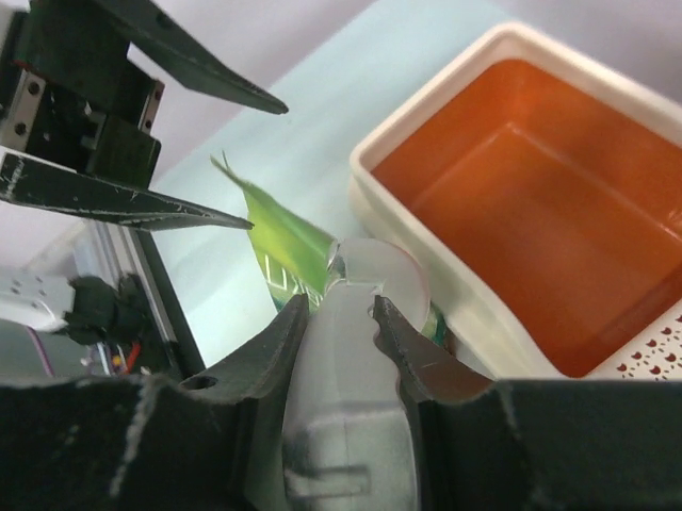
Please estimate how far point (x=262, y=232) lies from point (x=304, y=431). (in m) It's about 0.310 m.
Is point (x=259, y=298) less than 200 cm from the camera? Yes.
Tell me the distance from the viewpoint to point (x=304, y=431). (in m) I'd estimate 0.079 m.
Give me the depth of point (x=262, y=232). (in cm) The camera is 37.6 cm from point (x=262, y=232).
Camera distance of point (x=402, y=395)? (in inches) Maybe 3.0 in.
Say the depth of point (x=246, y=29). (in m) Approximately 0.724 m.
